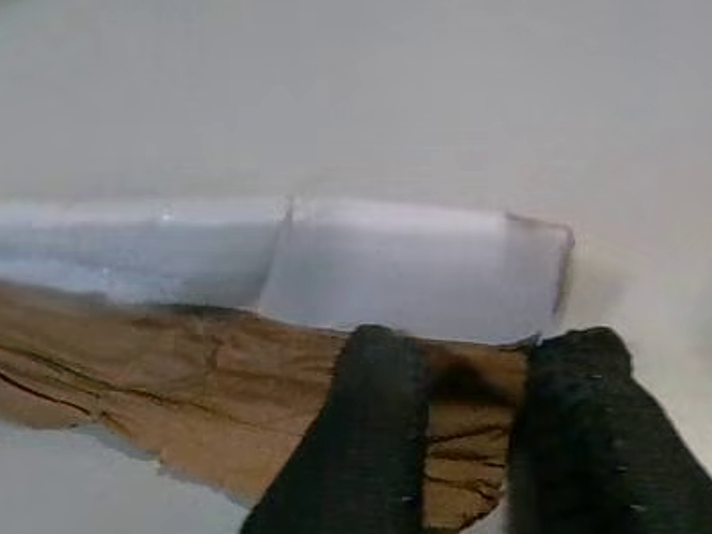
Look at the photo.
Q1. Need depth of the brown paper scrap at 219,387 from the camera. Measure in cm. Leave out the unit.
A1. 11.9

